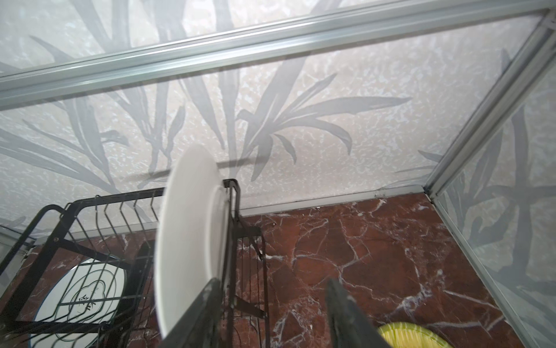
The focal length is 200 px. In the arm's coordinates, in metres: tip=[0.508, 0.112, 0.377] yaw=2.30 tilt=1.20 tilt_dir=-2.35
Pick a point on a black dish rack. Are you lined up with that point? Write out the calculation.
Black dish rack: pixel (215, 330)
Going straight down, the gripper lands at: (302, 344)
Error right in the picture ≈ -0.025 m
Error up in the picture ≈ -0.016 m, after correcting for the viewing angle (in raw pixels, the point is above the landing spot)
Picture right, in the arm's axes = (cos(yaw), sin(yaw)) = (cos(2.30), sin(2.30)) = (-0.666, 0.746)
Picture up, in the arm's axes = (-sin(yaw), cos(yaw)) = (-0.746, -0.666)
Move = error right × picture right + error up × picture up = -0.025 × (-0.666, 0.746) + (-0.016) × (-0.746, -0.666) = (0.029, -0.008) m
New position = tip + move = (0.508, 0.112) + (0.029, -0.008) = (0.537, 0.104) m
Length of the move = √(0.029² + (-0.008)²) = 0.030 m
Lined up (within 0.02 m)? 0.030 ≥ 0.02, so no
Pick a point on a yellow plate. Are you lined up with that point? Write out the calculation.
Yellow plate: pixel (404, 335)
Going straight down, the gripper lands at: (302, 344)
Error right in the picture ≈ 0.176 m
Error up in the picture ≈ 0.011 m
Picture right, in the arm's axes = (cos(yaw), sin(yaw)) = (cos(2.30), sin(2.30)) = (-0.666, 0.746)
Picture up, in the arm's axes = (-sin(yaw), cos(yaw)) = (-0.746, -0.666)
Move = error right × picture right + error up × picture up = 0.176 × (-0.666, 0.746) + 0.011 × (-0.746, -0.666) = (-0.125, 0.124) m
New position = tip + move = (0.508, 0.112) + (-0.125, 0.124) = (0.383, 0.236) m
Length of the move = √((-0.125)² + 0.124²) = 0.176 m
Lined up (within 0.02 m)? 0.176 ≥ 0.02, so no
